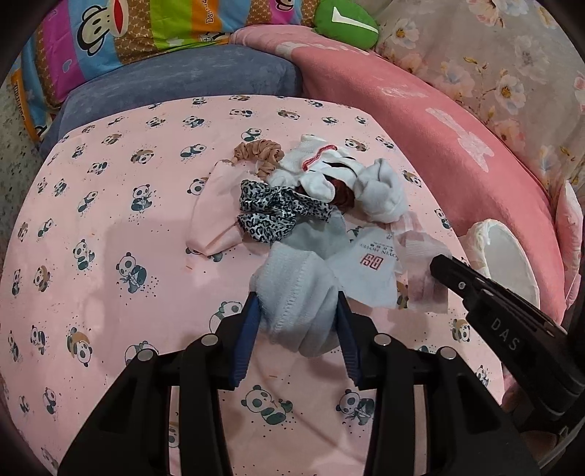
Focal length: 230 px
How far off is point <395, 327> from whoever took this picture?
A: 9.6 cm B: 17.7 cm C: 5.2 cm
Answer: B
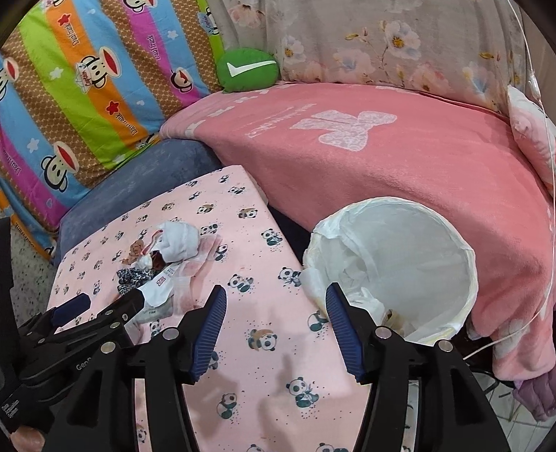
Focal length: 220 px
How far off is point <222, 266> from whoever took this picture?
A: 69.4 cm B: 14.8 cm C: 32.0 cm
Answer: C
